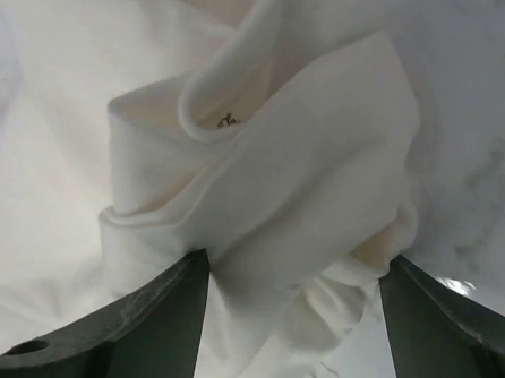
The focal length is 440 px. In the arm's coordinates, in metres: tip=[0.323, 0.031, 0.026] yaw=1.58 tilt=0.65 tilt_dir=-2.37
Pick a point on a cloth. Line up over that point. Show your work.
Cloth: pixel (290, 181)
Where the gripper would land: (293, 261)
Error right in the image ≈ 0.002 m
Error up in the image ≈ 0.031 m
Image right, in the arm's axes = (cos(yaw), sin(yaw)) = (cos(1.58), sin(1.58)) = (-0.009, 1.000)
Image up, in the arm's axes = (-sin(yaw), cos(yaw)) = (-1.000, -0.009)
Move = error right * image right + error up * image up = 0.002 * (-0.009, 1.000) + 0.031 * (-1.000, -0.009) = (-0.031, 0.002) m
Goal = tip + move = (0.323, 0.031) + (-0.031, 0.002) = (0.292, 0.033) m
Length of the move = sqrt((-0.031)^2 + 0.002^2) = 0.031 m
Lined up before moving (within 0.02 m)? 0.031 >= 0.02, so no
